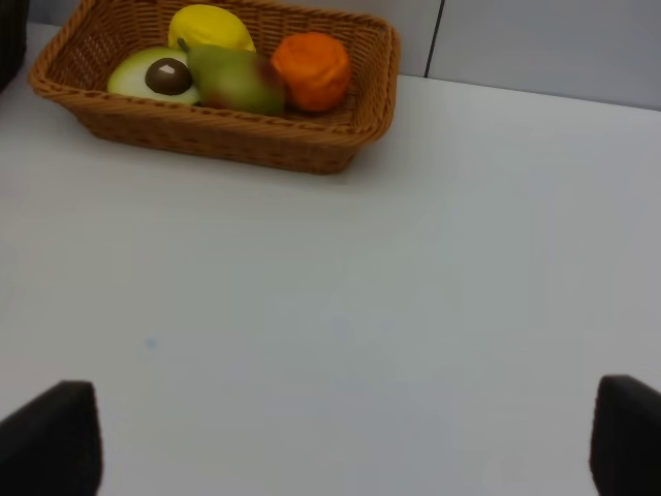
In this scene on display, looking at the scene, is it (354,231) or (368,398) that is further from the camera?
(354,231)

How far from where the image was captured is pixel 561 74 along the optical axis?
2.127 ft

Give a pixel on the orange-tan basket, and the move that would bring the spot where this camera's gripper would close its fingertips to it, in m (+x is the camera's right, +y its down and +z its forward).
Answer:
(227,140), offset (-0.088, -0.123, 0.395)

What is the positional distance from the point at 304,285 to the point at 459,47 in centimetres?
32.8

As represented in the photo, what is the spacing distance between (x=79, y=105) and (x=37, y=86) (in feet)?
0.12

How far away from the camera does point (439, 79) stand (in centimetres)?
67.0

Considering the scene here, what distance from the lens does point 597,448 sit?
0.12 m

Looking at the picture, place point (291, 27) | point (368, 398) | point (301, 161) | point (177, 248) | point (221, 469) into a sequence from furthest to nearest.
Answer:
point (291, 27), point (301, 161), point (177, 248), point (368, 398), point (221, 469)

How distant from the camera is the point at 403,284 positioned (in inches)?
18.79

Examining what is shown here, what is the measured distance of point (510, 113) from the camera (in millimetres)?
642

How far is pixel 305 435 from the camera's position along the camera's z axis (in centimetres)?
38.9

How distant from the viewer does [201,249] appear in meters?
0.48

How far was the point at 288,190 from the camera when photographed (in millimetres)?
537

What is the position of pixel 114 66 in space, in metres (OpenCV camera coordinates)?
(-0.206, -0.178, 0.603)

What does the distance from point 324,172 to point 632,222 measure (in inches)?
10.65

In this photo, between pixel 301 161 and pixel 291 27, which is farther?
pixel 291 27

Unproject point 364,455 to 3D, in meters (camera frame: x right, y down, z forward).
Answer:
(0.021, 0.124, 0.383)

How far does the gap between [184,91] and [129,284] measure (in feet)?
0.61
